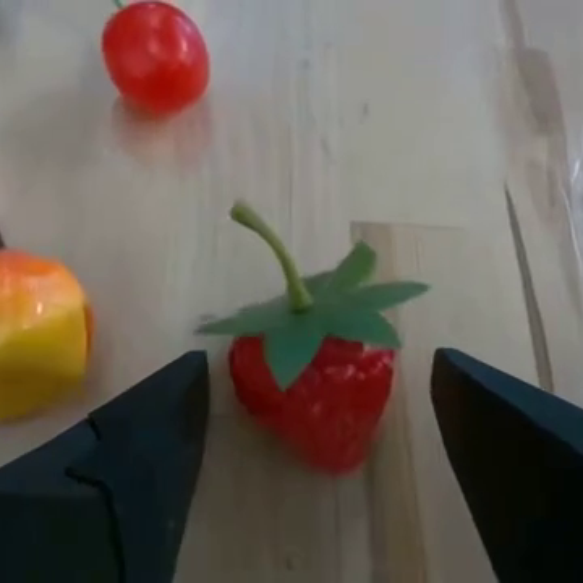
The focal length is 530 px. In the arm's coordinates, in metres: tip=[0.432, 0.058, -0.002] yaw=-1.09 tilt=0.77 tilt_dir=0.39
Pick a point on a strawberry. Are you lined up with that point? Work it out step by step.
Strawberry: pixel (310, 376)
Going straight down, the gripper lands at: (333, 377)
Error right in the image ≈ -0.008 m
Error up in the image ≈ -0.005 m
Image right, in the arm's axes = (cos(yaw), sin(yaw)) = (cos(-1.09), sin(-1.09)) = (0.462, -0.887)
Image up, in the arm's axes = (-sin(yaw), cos(yaw)) = (0.887, 0.462)
Move = error right × image right + error up × image up = -0.008 × (0.462, -0.887) + (-0.005) × (0.887, 0.462) = (-0.008, 0.005) m
Goal = tip + move = (0.432, 0.058) + (-0.008, 0.005) = (0.424, 0.063) m
Distance to move = √((-0.008)² + 0.005²) = 0.009 m
Lined up (within 0.02 m)? 0.009 < 0.02, so yes
